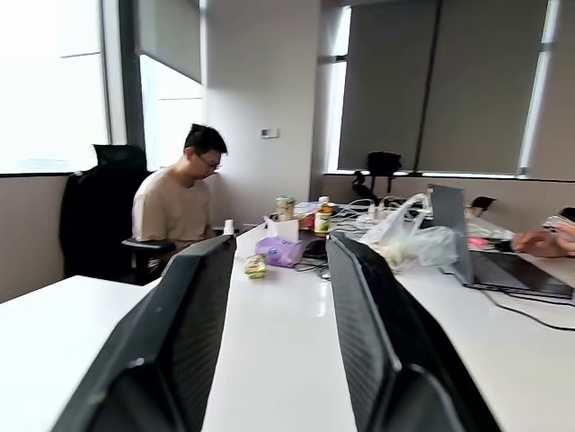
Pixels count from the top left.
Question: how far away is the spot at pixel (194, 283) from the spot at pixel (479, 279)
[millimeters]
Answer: 819 mm.

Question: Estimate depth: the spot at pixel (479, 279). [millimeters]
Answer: 696 mm.

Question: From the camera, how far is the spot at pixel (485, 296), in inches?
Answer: 24.1 in.

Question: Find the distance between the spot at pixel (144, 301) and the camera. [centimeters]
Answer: 6.2 cm.

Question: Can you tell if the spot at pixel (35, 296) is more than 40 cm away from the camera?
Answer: Yes.

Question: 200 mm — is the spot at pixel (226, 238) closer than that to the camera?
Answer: Yes.

